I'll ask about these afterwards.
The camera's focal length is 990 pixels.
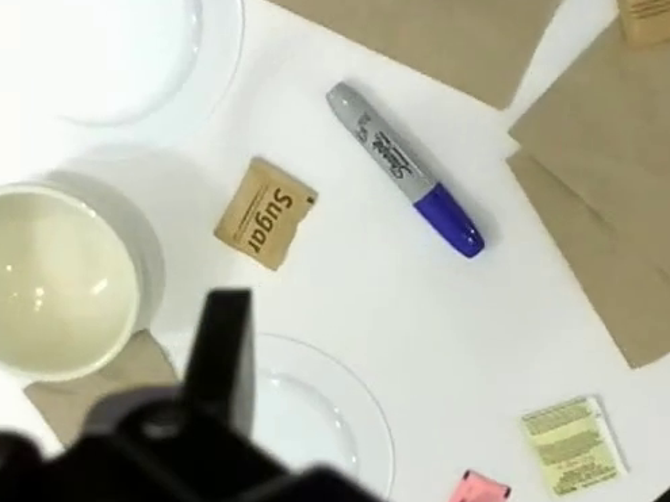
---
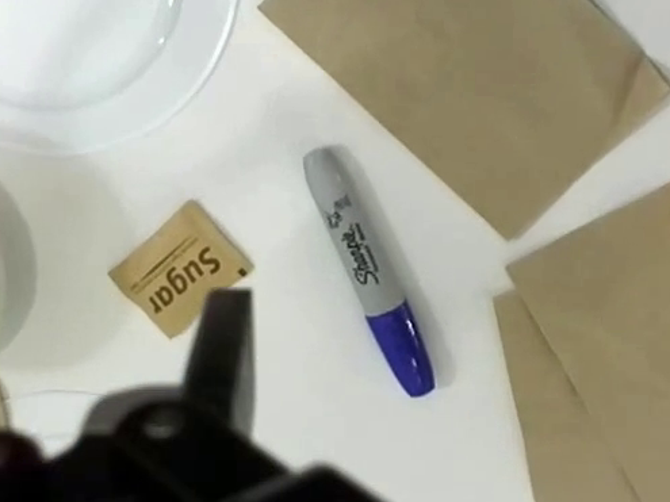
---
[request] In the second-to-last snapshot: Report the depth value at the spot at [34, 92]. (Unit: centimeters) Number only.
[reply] 63
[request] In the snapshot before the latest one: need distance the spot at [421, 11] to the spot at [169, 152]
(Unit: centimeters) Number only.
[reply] 18
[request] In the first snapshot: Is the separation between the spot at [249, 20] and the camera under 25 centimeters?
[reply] no
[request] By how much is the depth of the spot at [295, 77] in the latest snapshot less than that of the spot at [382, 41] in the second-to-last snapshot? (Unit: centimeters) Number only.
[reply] 13
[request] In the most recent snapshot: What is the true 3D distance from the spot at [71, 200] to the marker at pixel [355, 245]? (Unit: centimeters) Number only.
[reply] 14
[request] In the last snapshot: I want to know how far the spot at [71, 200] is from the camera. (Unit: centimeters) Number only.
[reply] 50
